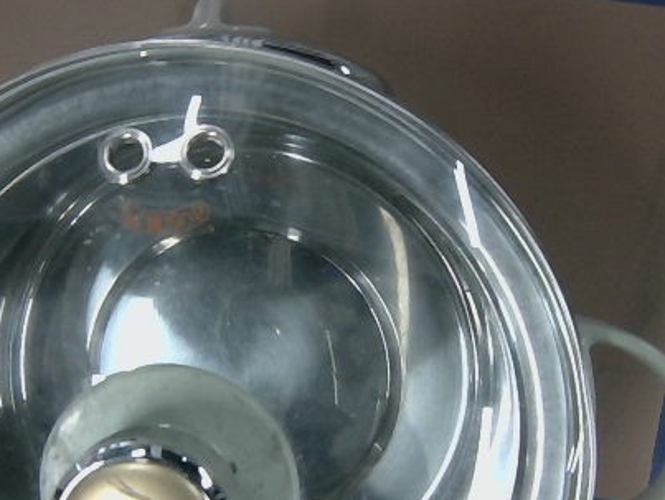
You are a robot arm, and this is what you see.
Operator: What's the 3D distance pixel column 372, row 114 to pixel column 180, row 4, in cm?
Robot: 17.2 centimetres
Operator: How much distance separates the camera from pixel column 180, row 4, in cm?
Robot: 35.9 centimetres
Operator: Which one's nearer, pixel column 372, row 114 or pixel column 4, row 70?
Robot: pixel column 372, row 114
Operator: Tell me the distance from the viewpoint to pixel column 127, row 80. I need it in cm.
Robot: 23.1 centimetres
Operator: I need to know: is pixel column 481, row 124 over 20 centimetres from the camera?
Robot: yes
